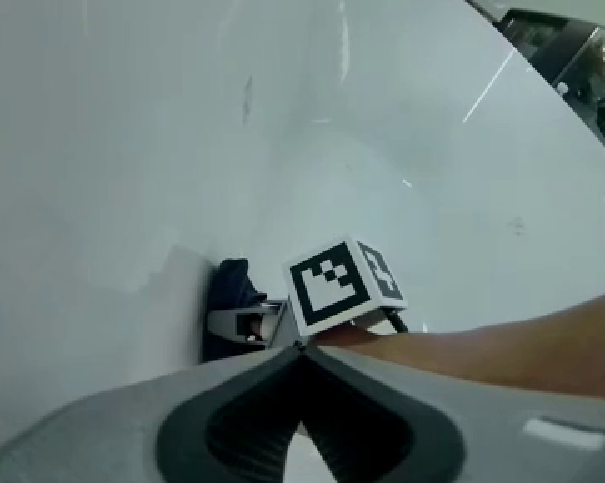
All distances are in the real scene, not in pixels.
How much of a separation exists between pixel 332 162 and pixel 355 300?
535 mm

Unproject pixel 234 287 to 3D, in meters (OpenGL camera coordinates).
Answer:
(-0.080, -0.054, -0.286)

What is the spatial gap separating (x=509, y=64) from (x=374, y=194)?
0.580m

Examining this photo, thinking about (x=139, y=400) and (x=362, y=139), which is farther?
(x=362, y=139)

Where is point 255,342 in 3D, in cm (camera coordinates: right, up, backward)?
(-4.3, -9.4, -22.3)

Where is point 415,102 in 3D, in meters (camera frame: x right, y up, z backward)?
(0.342, 0.419, -0.654)

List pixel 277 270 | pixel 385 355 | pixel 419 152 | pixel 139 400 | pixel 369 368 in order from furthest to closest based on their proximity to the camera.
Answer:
pixel 419 152 > pixel 277 270 > pixel 385 355 > pixel 369 368 > pixel 139 400

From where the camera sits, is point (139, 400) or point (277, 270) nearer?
point (139, 400)

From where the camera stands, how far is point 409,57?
0.620 metres

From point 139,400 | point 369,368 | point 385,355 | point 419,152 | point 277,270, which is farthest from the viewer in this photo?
point 419,152

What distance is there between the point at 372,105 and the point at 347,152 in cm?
17.8

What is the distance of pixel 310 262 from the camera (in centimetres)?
20.1

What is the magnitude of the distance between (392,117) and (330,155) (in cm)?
24.7

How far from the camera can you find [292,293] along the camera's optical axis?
19.6 cm

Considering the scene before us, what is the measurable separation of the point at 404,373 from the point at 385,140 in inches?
29.52

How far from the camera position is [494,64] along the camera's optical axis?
0.528 m

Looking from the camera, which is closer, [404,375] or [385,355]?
[404,375]

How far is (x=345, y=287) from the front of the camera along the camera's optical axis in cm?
18.1

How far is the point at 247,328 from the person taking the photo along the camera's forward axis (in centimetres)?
22.9

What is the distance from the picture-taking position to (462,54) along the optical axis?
57.0cm

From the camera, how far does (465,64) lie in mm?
572

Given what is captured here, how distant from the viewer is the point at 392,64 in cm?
63.4

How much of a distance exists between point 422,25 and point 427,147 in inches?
15.77
